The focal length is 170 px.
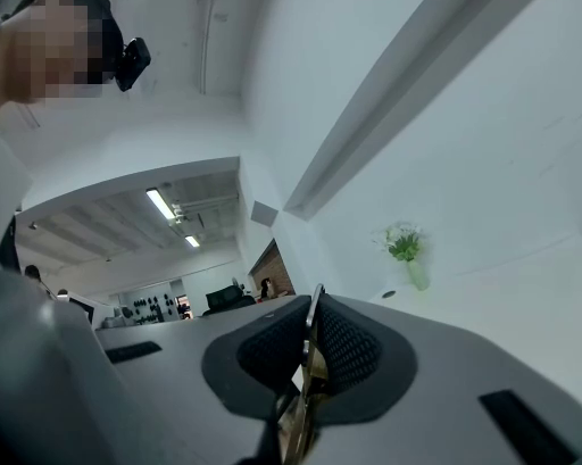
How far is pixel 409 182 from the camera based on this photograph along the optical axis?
559 mm

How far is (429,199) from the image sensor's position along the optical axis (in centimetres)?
50.6

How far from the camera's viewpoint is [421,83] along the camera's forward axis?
363mm

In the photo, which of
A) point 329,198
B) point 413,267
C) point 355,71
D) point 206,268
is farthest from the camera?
point 206,268

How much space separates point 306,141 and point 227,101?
69.63 inches

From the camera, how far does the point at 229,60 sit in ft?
4.540

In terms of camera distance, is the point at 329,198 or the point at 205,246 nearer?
the point at 329,198

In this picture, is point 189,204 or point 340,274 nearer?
point 340,274

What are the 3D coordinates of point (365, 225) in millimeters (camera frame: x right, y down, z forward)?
(395, -31, 860)

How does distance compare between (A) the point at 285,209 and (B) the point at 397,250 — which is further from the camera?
(A) the point at 285,209

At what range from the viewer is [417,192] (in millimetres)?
542

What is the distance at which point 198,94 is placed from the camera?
171.0cm

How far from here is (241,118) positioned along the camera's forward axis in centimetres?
178.6

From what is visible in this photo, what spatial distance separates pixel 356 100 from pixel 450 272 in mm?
766

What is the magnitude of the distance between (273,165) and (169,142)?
1.150 meters

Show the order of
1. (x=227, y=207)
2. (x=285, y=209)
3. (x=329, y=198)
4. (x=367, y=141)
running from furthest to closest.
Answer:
1. (x=227, y=207)
2. (x=285, y=209)
3. (x=329, y=198)
4. (x=367, y=141)

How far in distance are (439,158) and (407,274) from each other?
1.735 ft

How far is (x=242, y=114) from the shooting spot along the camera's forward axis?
1.811m

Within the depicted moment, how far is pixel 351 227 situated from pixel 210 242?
7.173 m

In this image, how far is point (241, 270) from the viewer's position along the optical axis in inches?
280.42

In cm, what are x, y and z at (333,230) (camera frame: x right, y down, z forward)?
(29.0, -1.3, 115.1)

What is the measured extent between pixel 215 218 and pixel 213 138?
13.373 ft

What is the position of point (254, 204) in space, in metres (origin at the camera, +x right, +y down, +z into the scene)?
(-0.327, -0.245, 1.496)
